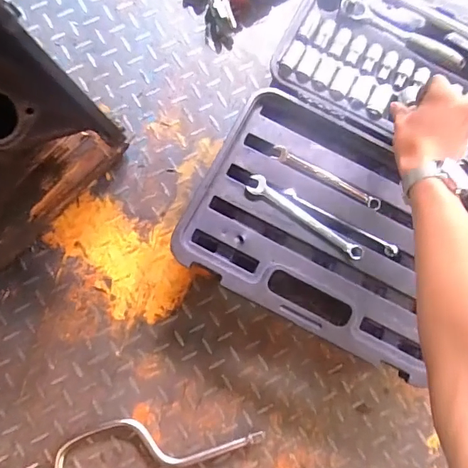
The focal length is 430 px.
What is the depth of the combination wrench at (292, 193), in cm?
57.9
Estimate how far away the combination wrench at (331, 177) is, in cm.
59.5
